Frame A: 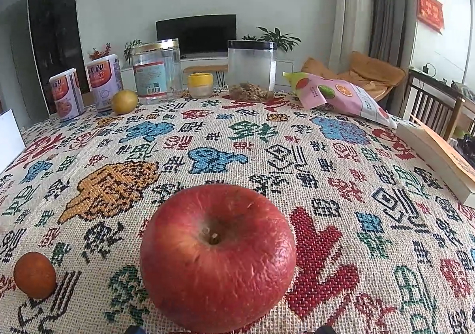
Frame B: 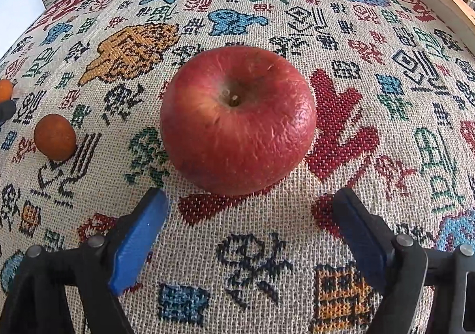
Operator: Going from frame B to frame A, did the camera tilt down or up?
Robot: Up.
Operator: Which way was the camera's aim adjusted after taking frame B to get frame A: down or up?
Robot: Up.
